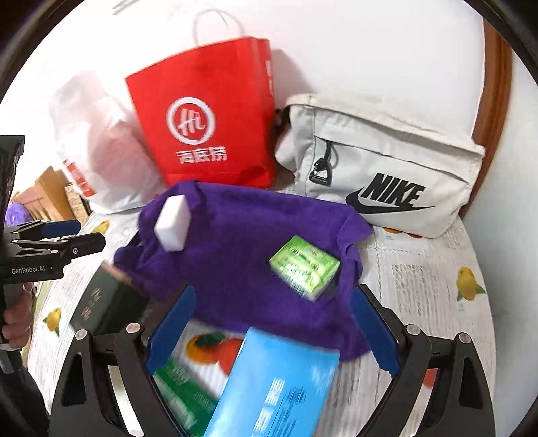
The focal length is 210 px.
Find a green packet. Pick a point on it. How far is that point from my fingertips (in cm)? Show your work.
Where the fingertips would meet: at (275, 285), depth ~ 12.9 cm
Green packet: at (303, 266), depth ~ 24.2 cm
Forward = object depth - fingertip depth = 24.2 - 12.9 = 11.3 cm
Right of the fingertips ~ 3.5 cm
Down from the fingertips ~ 0.8 cm
Distance = sqrt(forward**2 + right**2 + down**2) = sqrt(11.3**2 + 3.5**2 + 0.8**2) = 11.9 cm
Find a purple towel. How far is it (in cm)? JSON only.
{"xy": [239, 226], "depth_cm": 32.7}
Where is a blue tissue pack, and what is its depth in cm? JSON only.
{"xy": [277, 387], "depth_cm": 13.3}
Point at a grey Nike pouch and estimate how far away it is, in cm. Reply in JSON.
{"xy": [367, 154], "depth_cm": 24.0}
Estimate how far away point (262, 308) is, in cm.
23.7
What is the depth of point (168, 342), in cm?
7.1
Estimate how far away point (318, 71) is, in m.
0.290
